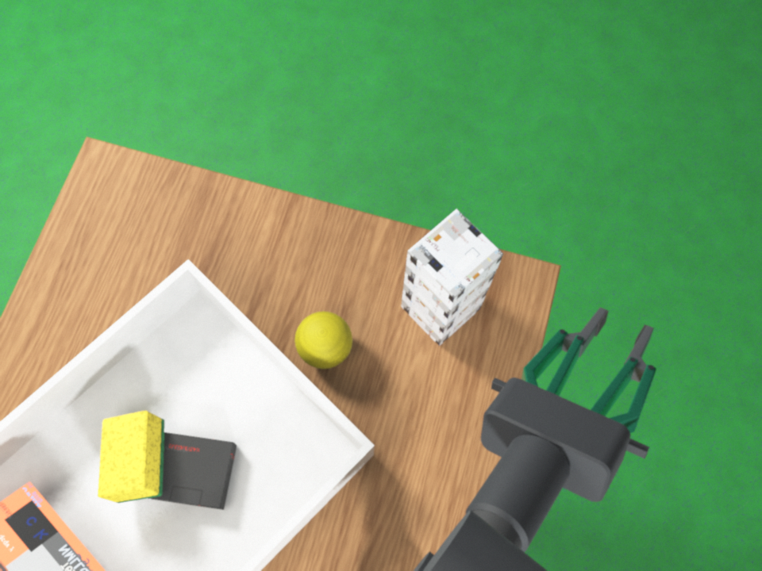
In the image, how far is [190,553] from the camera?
867 millimetres

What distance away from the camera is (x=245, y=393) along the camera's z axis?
0.927m

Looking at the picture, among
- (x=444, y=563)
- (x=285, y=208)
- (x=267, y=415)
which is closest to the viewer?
(x=444, y=563)

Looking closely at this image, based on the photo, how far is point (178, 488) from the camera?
865mm

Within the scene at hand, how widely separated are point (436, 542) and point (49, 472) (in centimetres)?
44.3

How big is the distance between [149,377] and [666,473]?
41.92 inches

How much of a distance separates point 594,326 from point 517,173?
1.138 m

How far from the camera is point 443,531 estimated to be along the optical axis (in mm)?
881

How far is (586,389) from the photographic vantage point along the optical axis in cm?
159.9

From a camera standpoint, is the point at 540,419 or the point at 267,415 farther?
the point at 267,415

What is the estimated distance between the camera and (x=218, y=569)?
0.862 m

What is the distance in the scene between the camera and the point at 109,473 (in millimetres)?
837

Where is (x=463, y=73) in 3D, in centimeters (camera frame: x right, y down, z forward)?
(19.2, -49.6, 184.7)

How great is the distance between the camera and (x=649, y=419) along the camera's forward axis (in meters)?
1.580

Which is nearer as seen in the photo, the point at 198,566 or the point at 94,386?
the point at 198,566

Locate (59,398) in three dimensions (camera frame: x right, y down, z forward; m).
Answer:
(-0.361, 0.127, 0.887)

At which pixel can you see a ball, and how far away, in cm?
(323,339), 88.5 cm

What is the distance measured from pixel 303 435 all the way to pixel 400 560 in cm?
17.5
